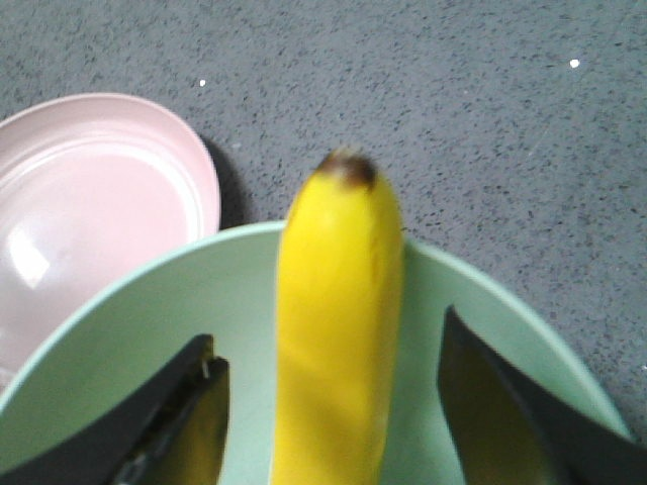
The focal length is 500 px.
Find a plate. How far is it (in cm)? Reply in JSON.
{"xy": [92, 193], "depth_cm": 31.1}
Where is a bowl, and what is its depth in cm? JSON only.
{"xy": [122, 334], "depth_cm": 18.6}
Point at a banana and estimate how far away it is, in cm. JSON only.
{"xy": [339, 304], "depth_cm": 13.9}
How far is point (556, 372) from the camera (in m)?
0.145
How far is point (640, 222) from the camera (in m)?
0.262
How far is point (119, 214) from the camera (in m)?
0.302
